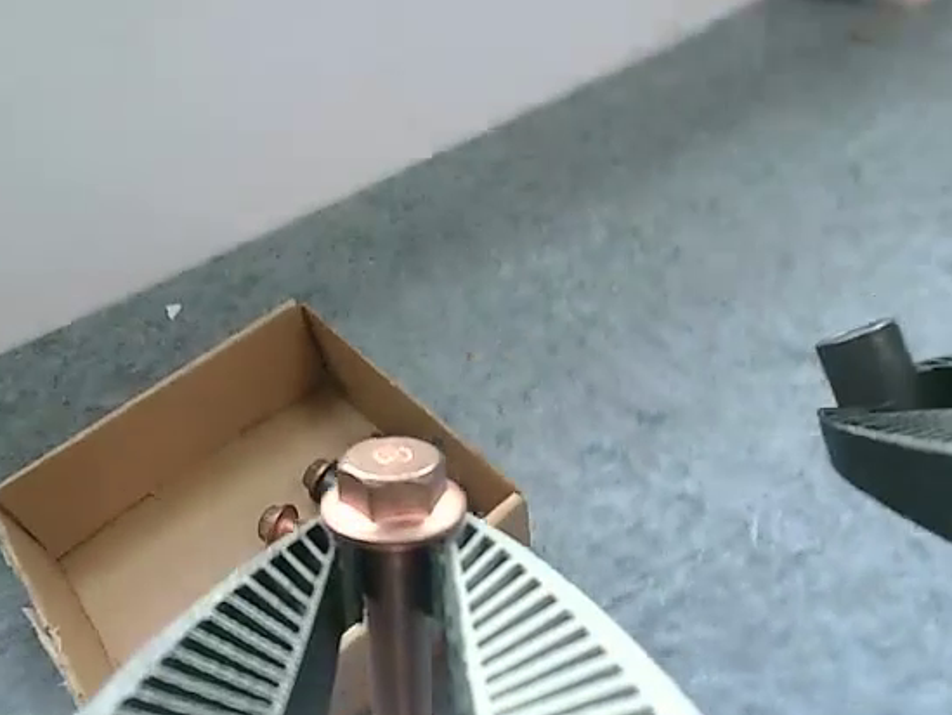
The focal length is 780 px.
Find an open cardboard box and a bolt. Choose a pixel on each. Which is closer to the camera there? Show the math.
Open cardboard box: at (163, 434), depth ≈ 34.1 cm
Bolt: at (392, 495), depth ≈ 11.1 cm
Compare the depths: 11.1 < 34.1
Closer to the camera: bolt
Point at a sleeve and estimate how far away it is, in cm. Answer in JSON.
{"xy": [871, 360], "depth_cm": 18.2}
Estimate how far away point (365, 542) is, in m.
0.112
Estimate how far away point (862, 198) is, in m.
0.402
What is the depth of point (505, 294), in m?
0.407
